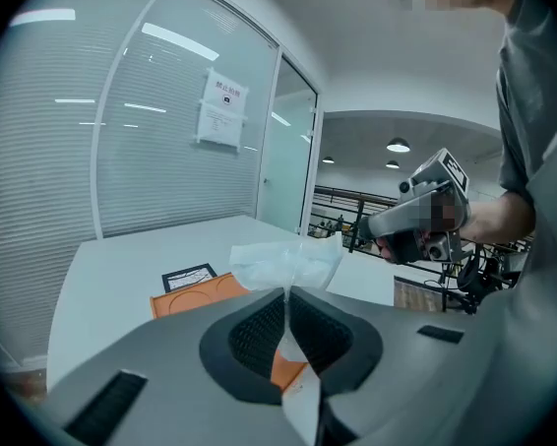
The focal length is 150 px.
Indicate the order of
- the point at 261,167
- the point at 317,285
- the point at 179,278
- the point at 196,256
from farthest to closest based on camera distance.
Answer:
the point at 261,167 → the point at 196,256 → the point at 179,278 → the point at 317,285

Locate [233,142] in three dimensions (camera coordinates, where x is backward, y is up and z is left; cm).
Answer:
(-91.7, 54.9, 31.4)

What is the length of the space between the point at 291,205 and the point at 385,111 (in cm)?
173.2

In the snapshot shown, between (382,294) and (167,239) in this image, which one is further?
(167,239)

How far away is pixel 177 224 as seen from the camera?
2.610ft

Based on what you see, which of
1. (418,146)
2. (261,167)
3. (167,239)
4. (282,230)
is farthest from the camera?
(418,146)

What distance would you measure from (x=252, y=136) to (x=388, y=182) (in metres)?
5.32

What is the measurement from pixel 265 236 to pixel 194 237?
1.138 ft

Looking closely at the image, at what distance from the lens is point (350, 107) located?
4.940 feet

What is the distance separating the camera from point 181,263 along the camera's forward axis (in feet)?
1.50

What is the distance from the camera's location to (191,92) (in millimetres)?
595

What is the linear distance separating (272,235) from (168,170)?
666 mm

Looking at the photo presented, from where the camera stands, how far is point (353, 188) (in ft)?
16.47

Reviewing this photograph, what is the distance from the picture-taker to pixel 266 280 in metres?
0.12

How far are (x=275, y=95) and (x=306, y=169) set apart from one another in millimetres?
1023

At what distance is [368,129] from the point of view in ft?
11.28

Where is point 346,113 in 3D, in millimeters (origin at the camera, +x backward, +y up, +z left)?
(-1616, 1504, -935)

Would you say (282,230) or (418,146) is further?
(418,146)

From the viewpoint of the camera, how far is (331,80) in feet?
5.07

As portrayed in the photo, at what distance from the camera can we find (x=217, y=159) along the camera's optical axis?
0.88 meters

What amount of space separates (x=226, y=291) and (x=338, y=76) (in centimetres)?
273.6

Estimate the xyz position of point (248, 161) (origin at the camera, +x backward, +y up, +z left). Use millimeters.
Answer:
(-1079, 468, 236)
